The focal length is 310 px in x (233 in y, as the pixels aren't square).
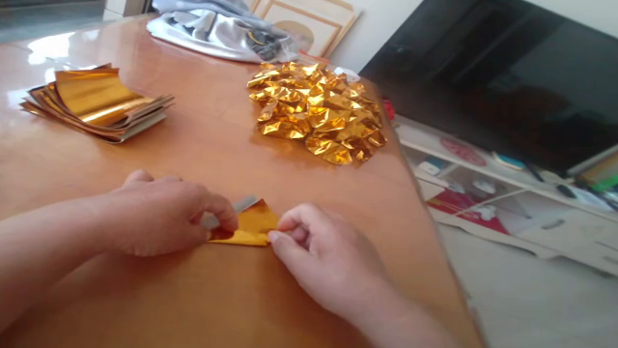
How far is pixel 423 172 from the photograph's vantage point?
5.632 feet

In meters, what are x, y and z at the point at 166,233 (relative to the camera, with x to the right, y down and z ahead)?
(-0.108, 0.059, 0.235)

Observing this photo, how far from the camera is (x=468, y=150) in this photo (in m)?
1.729

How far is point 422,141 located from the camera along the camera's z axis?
1549 millimetres

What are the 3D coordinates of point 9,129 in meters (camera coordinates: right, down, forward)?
(-0.345, -0.063, 0.298)

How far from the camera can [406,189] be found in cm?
58.2

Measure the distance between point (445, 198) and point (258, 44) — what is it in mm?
1614

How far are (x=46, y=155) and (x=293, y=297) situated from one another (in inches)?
12.83

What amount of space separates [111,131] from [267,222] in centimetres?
24.0

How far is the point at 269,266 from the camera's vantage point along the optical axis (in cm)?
35.0

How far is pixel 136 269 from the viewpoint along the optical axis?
0.899 ft

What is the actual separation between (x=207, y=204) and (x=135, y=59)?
4.354 feet

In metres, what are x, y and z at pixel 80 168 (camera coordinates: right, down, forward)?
(-0.255, -0.005, 0.314)

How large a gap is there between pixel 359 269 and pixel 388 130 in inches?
22.14

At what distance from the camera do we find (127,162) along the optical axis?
34.6 cm

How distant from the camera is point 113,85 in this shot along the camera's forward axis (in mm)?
390

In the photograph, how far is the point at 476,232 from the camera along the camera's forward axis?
6.606 feet
